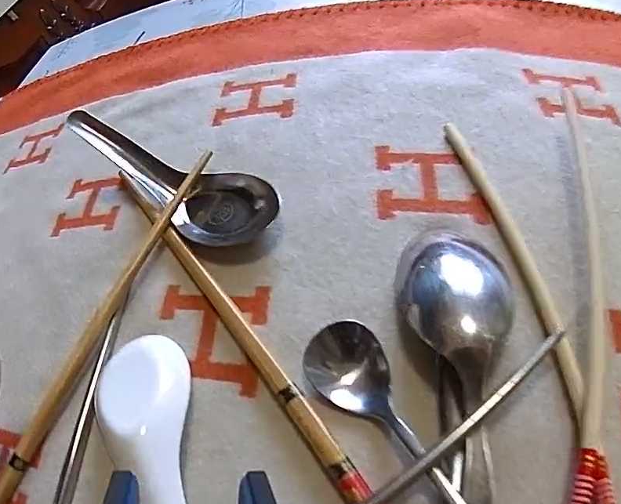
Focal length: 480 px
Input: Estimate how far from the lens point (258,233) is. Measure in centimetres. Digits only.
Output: 19.6
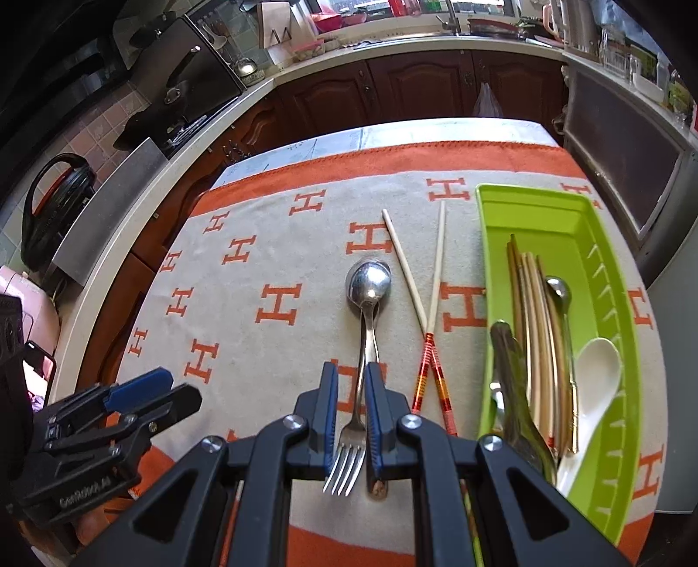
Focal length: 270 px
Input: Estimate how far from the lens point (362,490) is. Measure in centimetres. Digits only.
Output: 15.0
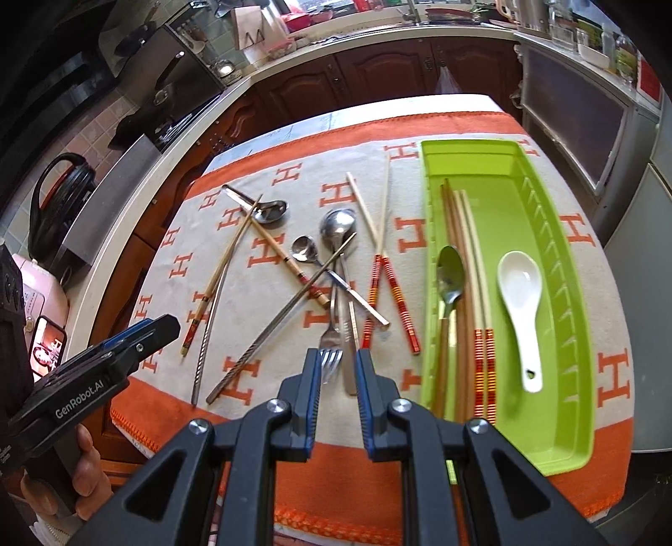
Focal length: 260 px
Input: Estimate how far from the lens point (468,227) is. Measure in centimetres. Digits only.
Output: 20.9
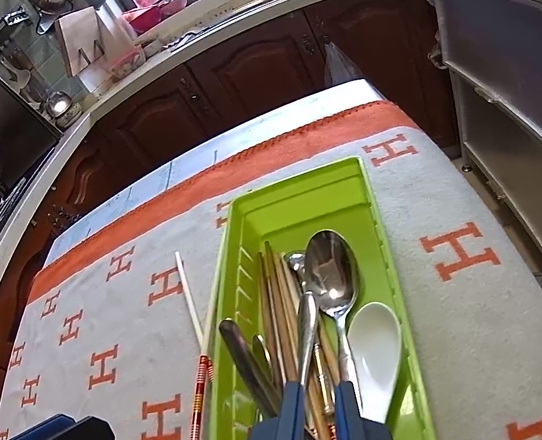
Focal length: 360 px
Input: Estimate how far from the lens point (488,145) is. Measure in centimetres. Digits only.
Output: 90.7
